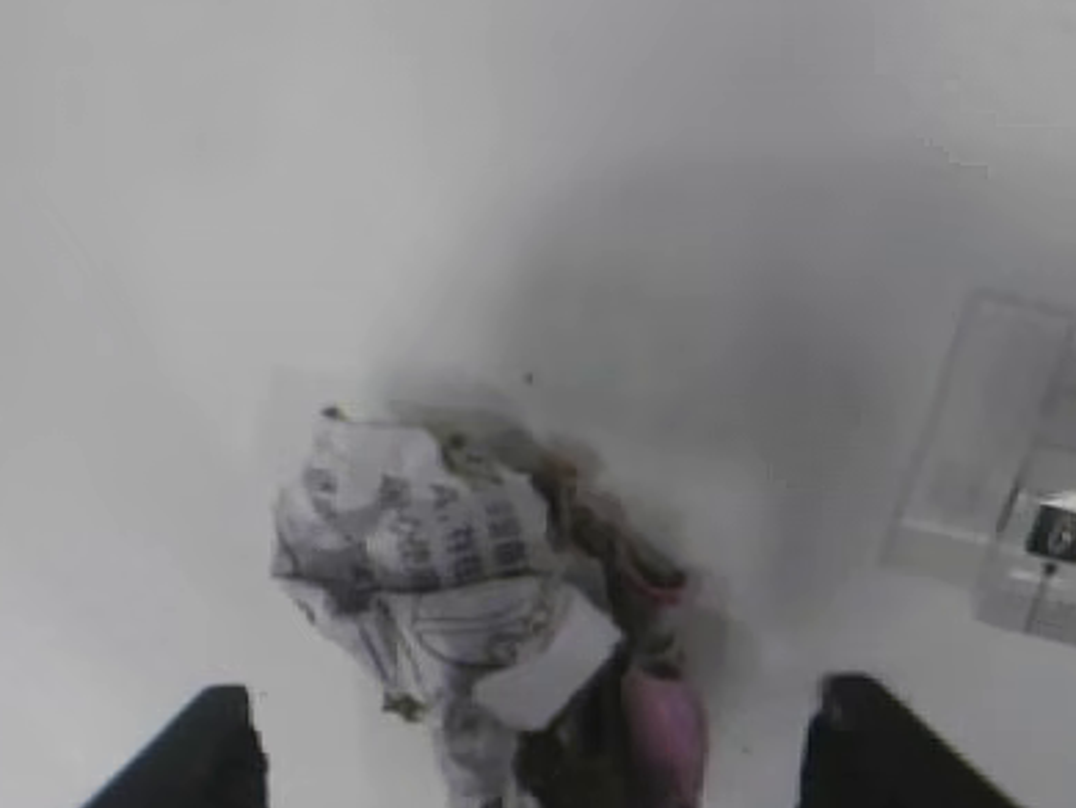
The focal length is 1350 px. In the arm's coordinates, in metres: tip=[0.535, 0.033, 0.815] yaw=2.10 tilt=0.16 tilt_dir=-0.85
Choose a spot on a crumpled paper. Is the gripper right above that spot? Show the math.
Crumpled paper: pixel (492, 696)
Where the gripper would land: (524, 720)
Error right in the picture ≈ -0.002 m
Error up in the picture ≈ 0.004 m
Picture right, in the arm's axes = (cos(yaw), sin(yaw)) = (cos(2.10), sin(2.10)) = (-0.505, 0.863)
Picture up, in the arm's axes = (-sin(yaw), cos(yaw)) = (-0.863, -0.505)
Move = error right × picture right + error up × picture up = -0.002 × (-0.505, 0.863) + 0.004 × (-0.863, -0.505) = (-0.002, -0.004) m
New position = tip + move = (0.535, 0.033) + (-0.002, -0.004) = (0.533, 0.029) m
Length of the move = √((-0.002)² + (-0.004)²) = 0.004 m
Lined up (within 0.02 m)? 0.004 < 0.02, so yes
